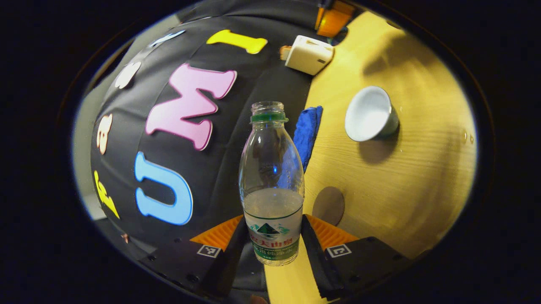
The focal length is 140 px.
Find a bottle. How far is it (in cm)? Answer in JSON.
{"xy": [271, 173], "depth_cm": 9.8}
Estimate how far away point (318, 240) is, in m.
0.084
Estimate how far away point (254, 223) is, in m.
0.103
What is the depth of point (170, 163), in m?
0.397
